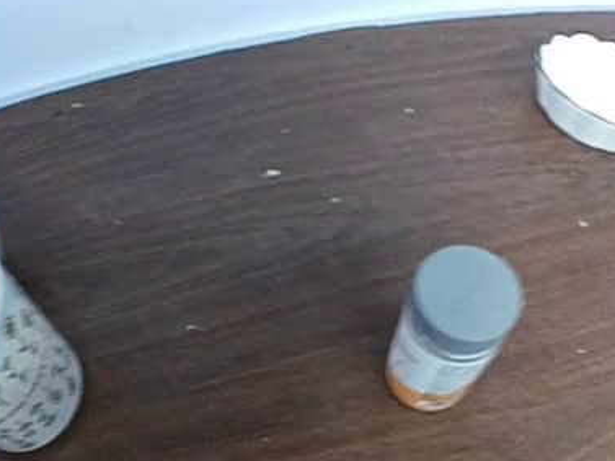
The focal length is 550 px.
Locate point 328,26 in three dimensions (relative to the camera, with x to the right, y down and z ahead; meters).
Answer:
(0.022, -0.215, 0.554)

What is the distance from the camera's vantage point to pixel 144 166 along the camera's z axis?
0.438 metres

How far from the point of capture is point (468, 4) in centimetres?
58.8

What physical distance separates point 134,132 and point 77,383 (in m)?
0.234

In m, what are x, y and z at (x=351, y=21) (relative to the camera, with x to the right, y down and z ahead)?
(0.047, -0.224, 0.561)

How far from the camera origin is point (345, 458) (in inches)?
11.93

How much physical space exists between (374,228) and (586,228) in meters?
0.173

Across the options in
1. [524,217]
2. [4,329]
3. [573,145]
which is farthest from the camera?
[573,145]

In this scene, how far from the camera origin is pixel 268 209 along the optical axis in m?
0.410

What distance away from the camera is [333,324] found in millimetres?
355

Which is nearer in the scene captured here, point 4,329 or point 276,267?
point 4,329

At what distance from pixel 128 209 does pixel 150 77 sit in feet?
0.540

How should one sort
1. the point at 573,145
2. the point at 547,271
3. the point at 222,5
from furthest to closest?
the point at 222,5, the point at 573,145, the point at 547,271

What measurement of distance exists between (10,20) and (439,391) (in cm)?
49.3

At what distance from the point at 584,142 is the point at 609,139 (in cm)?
2.6

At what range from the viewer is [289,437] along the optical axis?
0.311m

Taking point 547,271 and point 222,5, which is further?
point 222,5

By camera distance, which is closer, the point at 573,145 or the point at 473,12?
the point at 573,145

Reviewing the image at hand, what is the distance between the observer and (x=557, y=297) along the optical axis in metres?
0.365

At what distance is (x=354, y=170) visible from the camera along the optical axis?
17.04 inches

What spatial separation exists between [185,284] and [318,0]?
0.339 meters

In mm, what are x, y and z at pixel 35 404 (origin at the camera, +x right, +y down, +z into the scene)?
(-151, 95, 267)

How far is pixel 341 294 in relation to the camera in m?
0.368
